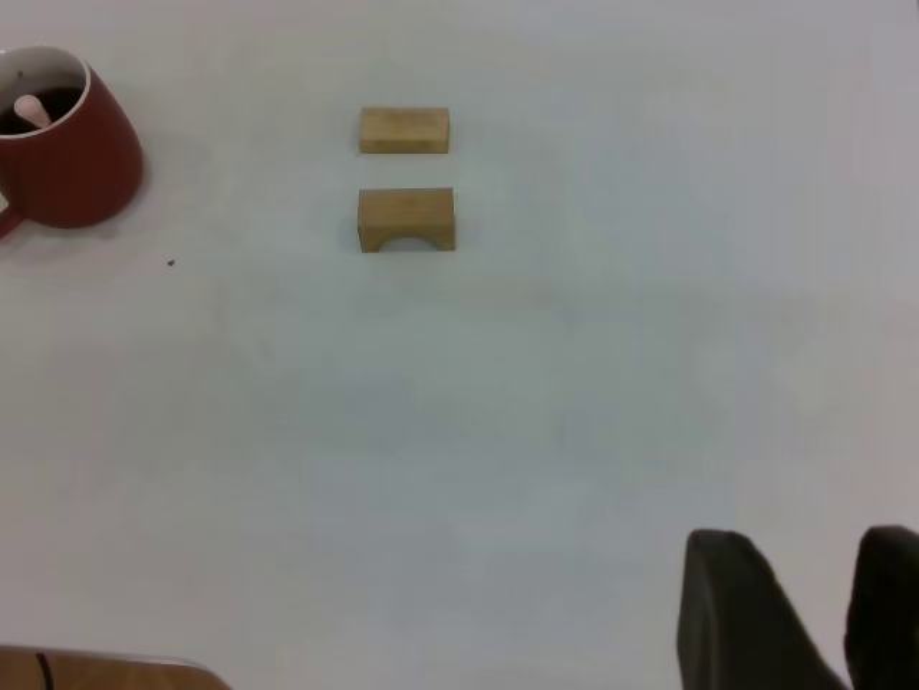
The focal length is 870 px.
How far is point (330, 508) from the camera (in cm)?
50.4
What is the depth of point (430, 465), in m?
0.516
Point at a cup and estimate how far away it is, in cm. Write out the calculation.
Position in the image: (72, 167)
Endpoints: (72, 55), (72, 227)
Size in pixels = 227 - 55 = 172 px
Physical size ≈ 11.1 cm
Distance from the camera = focal length × physical size / size in pixels = 870 × 11.1 / 172 = 56.1 cm
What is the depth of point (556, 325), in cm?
56.1
